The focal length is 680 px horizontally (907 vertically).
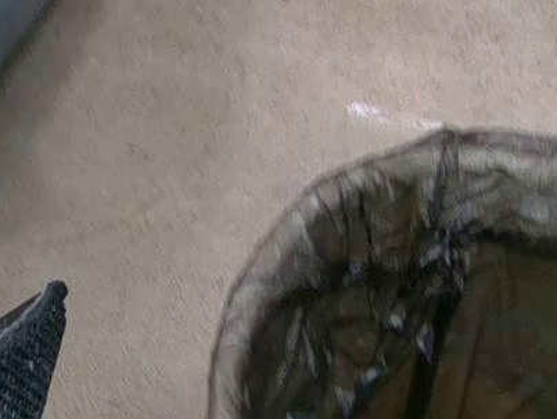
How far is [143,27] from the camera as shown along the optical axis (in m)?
0.886

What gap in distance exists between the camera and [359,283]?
303 mm

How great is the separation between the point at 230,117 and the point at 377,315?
49.5cm

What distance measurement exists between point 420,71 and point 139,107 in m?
0.378

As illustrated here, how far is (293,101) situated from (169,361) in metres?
0.344

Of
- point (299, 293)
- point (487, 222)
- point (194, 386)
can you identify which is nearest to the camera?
point (299, 293)

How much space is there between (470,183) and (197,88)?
1.808 ft

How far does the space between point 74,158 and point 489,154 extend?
1.660 ft

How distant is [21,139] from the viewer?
71.8 cm

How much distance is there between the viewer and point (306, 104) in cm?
82.5

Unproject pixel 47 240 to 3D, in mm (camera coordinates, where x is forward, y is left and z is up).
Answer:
(629, 214, -22)

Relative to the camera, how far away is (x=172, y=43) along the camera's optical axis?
2.858 ft

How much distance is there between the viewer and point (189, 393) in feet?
1.786

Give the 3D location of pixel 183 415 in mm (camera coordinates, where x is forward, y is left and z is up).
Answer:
(530, 75, -122)

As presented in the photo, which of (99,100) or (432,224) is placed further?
(99,100)

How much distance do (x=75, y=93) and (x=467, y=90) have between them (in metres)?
0.496

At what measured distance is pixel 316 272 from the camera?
0.271 meters

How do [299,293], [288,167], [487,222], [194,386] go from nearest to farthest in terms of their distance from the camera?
[299,293], [487,222], [194,386], [288,167]

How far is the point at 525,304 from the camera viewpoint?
32.8 centimetres

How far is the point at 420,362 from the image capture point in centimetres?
34.7

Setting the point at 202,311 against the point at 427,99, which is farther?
the point at 427,99

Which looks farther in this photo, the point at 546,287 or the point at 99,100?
the point at 99,100

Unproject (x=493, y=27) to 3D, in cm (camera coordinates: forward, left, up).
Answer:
(102.1, -32.4, 20.5)
